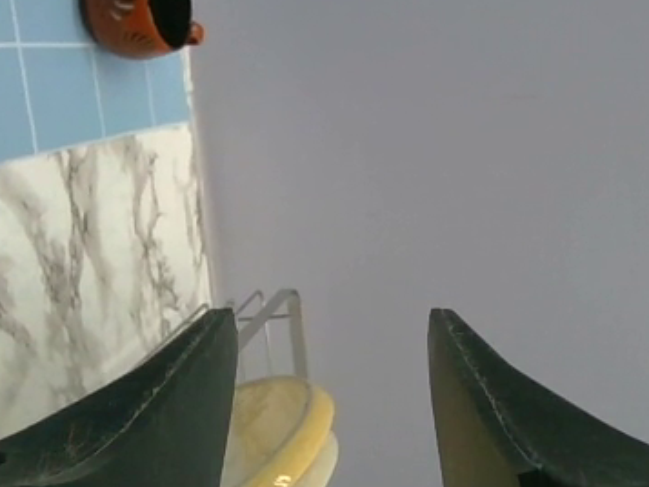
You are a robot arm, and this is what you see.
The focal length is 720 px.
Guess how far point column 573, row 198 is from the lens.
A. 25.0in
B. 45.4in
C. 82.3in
A

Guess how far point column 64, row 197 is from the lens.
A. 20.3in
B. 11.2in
A

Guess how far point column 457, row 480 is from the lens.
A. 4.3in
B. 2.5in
A

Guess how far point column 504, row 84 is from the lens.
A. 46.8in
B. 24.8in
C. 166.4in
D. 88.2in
B

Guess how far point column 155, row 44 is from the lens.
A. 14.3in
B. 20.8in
B

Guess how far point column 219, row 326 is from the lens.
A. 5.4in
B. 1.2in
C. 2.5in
A

